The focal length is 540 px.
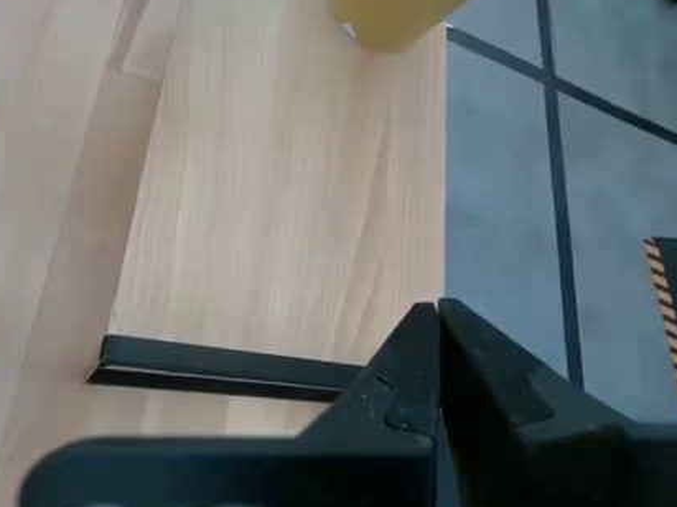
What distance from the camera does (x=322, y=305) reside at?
1.030ft

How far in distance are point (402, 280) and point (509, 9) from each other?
213.5 cm

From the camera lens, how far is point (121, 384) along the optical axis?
1.286 ft

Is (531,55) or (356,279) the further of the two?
(531,55)

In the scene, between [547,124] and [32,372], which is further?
[547,124]

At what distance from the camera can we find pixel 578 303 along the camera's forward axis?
1.840 meters

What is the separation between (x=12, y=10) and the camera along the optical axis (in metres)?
0.424

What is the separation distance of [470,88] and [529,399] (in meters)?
1.966

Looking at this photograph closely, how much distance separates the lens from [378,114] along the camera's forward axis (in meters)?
0.369

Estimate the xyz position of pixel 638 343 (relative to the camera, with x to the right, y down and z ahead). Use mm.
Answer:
(1118, 335, 1928)

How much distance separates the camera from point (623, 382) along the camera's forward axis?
1837 millimetres

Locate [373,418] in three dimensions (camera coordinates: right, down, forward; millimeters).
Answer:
(4, 19, 62)

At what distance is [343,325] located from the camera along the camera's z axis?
0.317 metres

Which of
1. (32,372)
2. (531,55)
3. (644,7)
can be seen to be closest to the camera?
(32,372)

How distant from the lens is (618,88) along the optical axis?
231.1 cm

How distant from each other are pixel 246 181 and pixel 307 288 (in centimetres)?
7.1

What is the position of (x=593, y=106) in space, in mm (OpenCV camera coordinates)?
(1085, -626, 2188)

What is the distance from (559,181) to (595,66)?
70.5 cm

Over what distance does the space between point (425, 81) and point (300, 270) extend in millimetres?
185

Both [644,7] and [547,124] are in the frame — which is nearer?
[547,124]

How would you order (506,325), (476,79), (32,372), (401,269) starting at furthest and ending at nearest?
1. (476,79)
2. (506,325)
3. (32,372)
4. (401,269)

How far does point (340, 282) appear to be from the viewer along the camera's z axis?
32.3cm

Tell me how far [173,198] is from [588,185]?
6.764 feet
